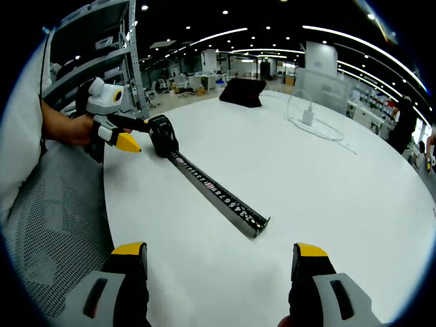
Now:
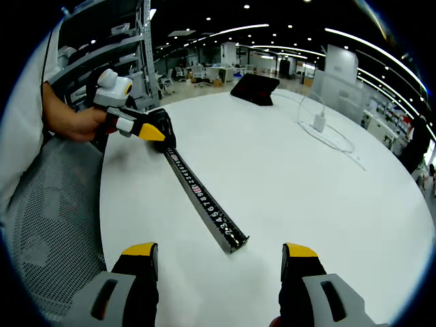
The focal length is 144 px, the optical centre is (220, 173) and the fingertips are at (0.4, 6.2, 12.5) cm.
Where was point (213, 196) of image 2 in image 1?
[227, 189]
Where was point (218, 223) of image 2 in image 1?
[237, 212]
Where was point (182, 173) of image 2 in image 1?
[192, 173]
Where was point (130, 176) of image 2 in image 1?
[136, 180]
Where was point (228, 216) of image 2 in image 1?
[245, 205]
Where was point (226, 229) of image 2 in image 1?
[246, 216]
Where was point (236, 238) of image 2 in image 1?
[257, 223]
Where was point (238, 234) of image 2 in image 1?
[258, 218]
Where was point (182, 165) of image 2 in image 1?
[189, 166]
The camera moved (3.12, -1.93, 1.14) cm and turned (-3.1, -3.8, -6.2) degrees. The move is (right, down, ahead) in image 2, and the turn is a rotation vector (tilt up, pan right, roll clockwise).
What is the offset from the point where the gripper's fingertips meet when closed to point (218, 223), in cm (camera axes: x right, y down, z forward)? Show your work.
In image 1: (237, 212)
Lens distortion: small
Corrected for the turn = (237, 212) rotated by (3.1, 3.8, 6.2) degrees = (243, 206)
Parallax in x = 243 − 218 = 25 px
Pixels from centre = 243 − 220 = 23 px
Depth = (focal length × move right − pixels from centre × move ahead) / parallax = (144 × 3.12 − 23 × 1.14) / 25 = (449.28 − 26.22) / 25 = 423.06 / 25 = 16.9 cm
Right of the camera ≈ -0.2 cm
Down from the camera ≈ 6.1 cm
Offset = (right, down, depth) − fingertips = (-0.2, 6.1, 16.9) − (0.4, 6.2, 12.5) = (-0.6, -0.1, 4.4) cm
Between the fingers? no
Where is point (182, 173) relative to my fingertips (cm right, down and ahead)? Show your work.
In image 1: (192, 173)
Lens distortion: small
Corrected for the turn = (192, 173) rotated by (3.1, 3.8, 6.2) degrees = (202, 163)
Parallax in x = 202 − 182 = 20 px
Pixels from centre = 202 − 220 = -18 px
Depth = (focal length × move right − pixels from centre × move ahead) / parallax = (144 × 3.12 − (-18) × 1.14) / 20 = (449.28 − (-20.52)) / 20 = 469.8 / 20 = 23.5 cm
Right of the camera = (x − centre x) × depth / focal length = (182 − 220) × 23.5 / 144 = -6.2 cm
Down from the camera = (y − centre y) × depth / focal length = (173 − 173) × 23.5 / 144 = 0.0 cm
Offset = (right, down, depth) − fingertips = (-6.2, 0.0, 23.5) − (0.4, 6.2, 12.5) = (-6.6, -6.2, 11.0) cm
Between the fingers? no
